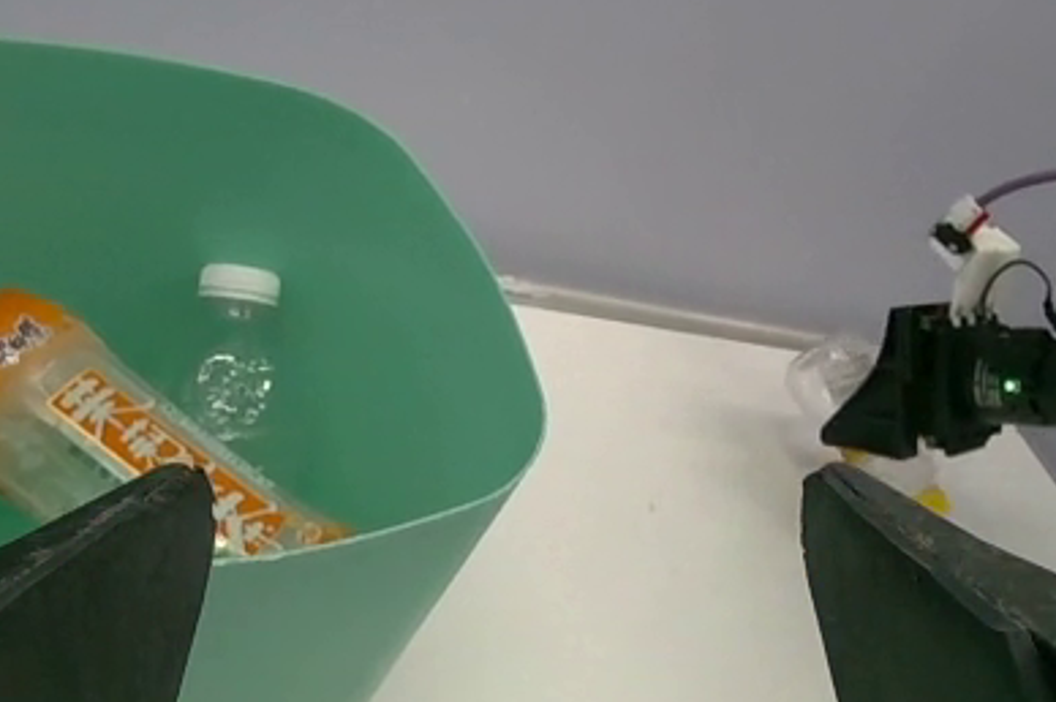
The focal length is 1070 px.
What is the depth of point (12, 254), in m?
0.39
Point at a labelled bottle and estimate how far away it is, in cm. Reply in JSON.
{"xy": [17, 401], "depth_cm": 32.6}
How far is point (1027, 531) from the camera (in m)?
0.87
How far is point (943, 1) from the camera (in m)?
0.76
